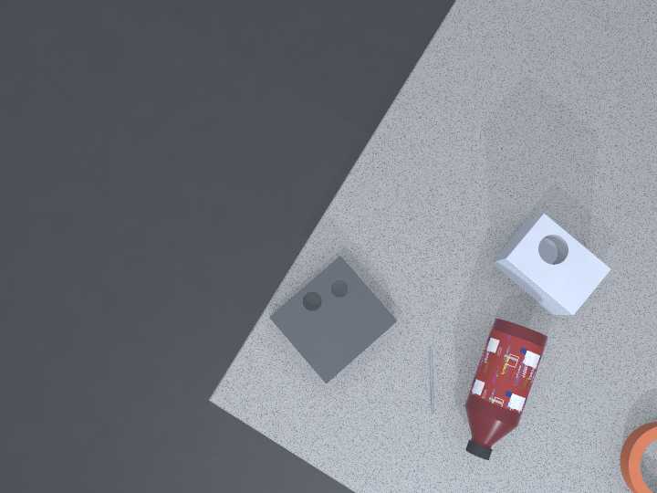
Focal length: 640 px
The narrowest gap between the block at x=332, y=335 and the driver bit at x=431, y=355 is 0.06 m.
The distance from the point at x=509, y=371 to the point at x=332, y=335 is 0.22 m.
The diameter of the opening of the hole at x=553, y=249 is 0.04 m.
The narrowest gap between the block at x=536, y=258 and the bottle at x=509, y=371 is 0.03 m.
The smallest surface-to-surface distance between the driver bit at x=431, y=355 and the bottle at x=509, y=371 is 0.04 m.
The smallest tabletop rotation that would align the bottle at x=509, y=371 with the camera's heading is 19°.
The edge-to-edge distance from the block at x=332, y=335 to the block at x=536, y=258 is 0.15 m.
